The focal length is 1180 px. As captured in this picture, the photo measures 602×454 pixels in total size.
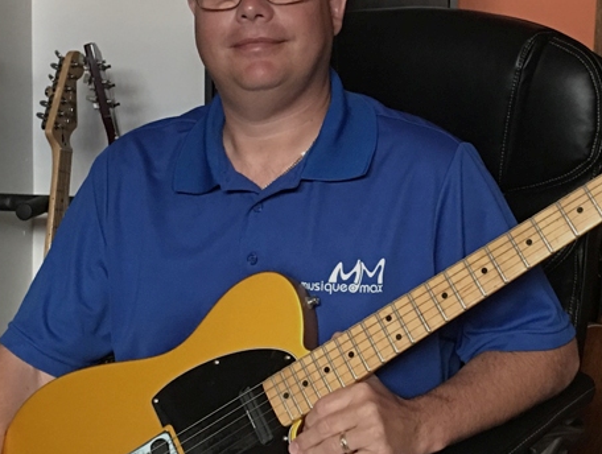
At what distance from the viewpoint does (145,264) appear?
1638mm

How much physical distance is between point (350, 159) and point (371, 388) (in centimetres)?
35

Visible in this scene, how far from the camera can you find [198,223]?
1630 mm

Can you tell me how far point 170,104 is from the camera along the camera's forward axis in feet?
9.80

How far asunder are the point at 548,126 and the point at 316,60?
355 mm

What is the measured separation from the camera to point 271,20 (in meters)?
1.60

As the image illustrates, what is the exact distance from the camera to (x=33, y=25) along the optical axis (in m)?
2.94

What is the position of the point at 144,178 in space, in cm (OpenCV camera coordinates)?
(-22, -7, 170)

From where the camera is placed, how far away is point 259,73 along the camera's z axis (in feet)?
5.21

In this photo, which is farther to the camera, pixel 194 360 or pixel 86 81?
pixel 86 81

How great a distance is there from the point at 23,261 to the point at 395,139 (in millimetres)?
1600

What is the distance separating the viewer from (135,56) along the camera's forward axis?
2.94 metres

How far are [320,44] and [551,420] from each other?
604mm

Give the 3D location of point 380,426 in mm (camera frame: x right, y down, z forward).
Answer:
(91, 228, 1343)

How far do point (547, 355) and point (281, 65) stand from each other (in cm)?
52

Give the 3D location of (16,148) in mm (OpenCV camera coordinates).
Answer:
(-688, -190, 2875)

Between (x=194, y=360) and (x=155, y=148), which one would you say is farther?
(x=155, y=148)

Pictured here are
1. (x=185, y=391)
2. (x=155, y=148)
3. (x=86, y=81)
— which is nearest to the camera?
(x=185, y=391)

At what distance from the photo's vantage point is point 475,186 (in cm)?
155

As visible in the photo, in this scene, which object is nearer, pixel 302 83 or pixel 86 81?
pixel 302 83

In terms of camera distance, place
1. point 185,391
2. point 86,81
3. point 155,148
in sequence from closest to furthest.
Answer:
point 185,391 → point 155,148 → point 86,81

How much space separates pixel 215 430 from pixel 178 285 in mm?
252

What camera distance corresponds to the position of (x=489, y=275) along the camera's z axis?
1331 millimetres
